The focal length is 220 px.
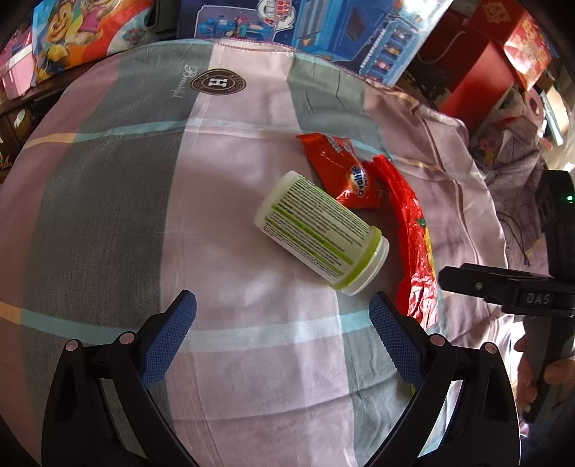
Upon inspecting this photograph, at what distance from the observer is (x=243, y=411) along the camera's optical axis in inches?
4.37

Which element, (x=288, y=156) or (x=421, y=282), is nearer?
(x=421, y=282)

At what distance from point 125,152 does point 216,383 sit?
22.2 centimetres

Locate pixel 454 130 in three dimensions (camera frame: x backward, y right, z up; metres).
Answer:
(-0.350, 0.401, 0.237)

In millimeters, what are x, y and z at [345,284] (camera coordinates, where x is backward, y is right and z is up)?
(-138, 43, -34)

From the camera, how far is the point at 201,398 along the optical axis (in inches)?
4.25

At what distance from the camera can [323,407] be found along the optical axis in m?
0.125

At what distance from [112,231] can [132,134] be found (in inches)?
4.65

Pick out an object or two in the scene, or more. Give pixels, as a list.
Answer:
- toy boxes (323, 28)

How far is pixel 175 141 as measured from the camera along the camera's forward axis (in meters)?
0.191

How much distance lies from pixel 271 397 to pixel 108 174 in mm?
234

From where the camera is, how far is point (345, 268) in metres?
0.135

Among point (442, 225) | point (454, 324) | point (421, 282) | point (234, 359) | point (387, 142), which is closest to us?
point (234, 359)

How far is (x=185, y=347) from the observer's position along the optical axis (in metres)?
0.122

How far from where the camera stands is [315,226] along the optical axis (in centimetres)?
13.7

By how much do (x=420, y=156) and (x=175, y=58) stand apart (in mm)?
443

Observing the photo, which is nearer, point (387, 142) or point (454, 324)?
point (454, 324)

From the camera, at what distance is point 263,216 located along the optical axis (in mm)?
145
